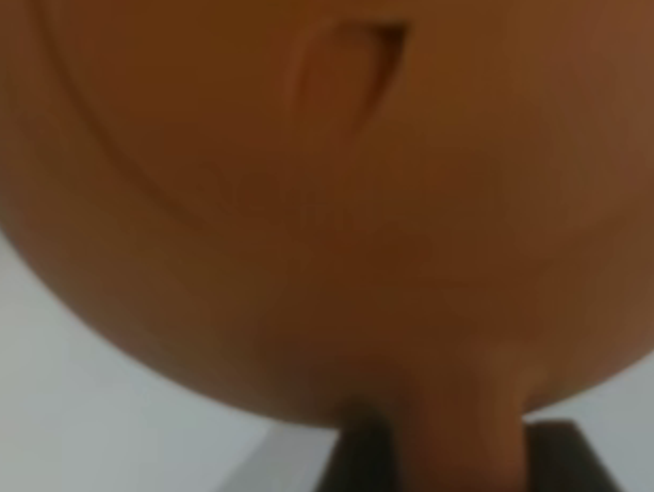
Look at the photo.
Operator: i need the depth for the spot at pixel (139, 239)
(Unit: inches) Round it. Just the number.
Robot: 5
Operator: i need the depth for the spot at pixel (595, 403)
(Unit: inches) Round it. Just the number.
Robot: 17
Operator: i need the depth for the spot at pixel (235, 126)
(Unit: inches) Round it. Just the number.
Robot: 5
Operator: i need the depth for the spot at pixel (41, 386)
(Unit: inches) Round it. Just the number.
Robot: 12
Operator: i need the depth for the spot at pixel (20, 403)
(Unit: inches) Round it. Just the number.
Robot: 11
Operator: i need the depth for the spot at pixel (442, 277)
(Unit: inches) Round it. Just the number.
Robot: 5
